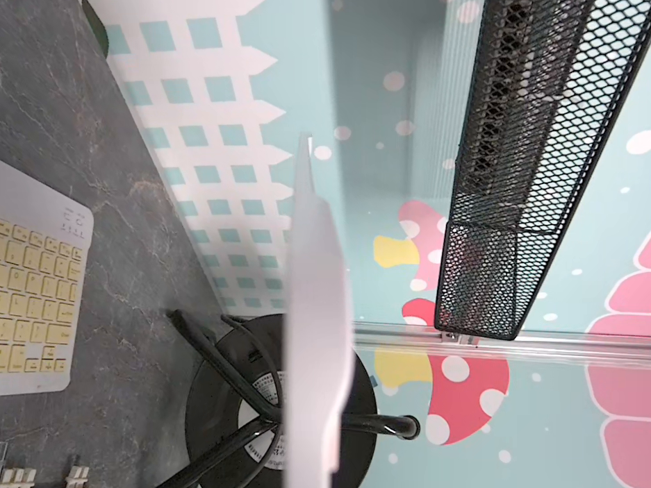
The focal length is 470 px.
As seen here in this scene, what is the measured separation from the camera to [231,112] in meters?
0.536

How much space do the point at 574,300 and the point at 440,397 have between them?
0.846 ft

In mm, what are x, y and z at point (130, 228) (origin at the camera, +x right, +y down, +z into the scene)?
(-210, -15, 489)

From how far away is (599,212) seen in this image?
61.8 cm

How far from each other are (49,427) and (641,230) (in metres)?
0.711

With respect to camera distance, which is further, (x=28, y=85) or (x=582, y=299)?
(x=582, y=299)

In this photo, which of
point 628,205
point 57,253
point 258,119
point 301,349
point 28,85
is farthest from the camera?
point 628,205

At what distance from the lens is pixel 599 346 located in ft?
2.668

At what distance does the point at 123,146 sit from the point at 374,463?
1.900 ft

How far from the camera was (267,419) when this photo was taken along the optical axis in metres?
0.509

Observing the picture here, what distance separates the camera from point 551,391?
79.3 centimetres

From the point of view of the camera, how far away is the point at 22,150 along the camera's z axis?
0.339m

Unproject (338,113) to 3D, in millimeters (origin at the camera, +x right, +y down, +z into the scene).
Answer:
(13, -135, 527)

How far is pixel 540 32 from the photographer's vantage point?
0.870ft

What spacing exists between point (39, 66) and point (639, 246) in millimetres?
723

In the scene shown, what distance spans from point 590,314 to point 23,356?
796 millimetres

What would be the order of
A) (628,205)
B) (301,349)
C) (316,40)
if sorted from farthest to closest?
(628,205) > (316,40) > (301,349)

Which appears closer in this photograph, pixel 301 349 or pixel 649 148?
pixel 301 349

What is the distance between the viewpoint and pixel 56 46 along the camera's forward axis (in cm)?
37.4

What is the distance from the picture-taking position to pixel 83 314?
0.410m

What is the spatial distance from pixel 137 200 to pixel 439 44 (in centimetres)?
34.5

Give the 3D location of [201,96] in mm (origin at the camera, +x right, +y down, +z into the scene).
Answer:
(-140, -154, 521)

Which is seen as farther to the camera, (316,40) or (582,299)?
(582,299)
